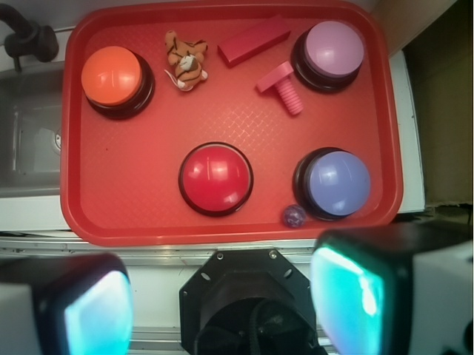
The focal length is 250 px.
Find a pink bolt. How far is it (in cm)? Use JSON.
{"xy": [283, 86], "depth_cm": 28.8}
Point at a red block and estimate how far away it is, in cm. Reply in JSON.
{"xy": [257, 41], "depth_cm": 29.4}
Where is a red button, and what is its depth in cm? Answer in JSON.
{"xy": [215, 178], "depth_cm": 26.6}
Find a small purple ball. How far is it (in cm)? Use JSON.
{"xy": [294, 216], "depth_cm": 28.6}
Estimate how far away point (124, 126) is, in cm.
29.9
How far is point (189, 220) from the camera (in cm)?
29.3
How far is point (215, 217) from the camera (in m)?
0.29
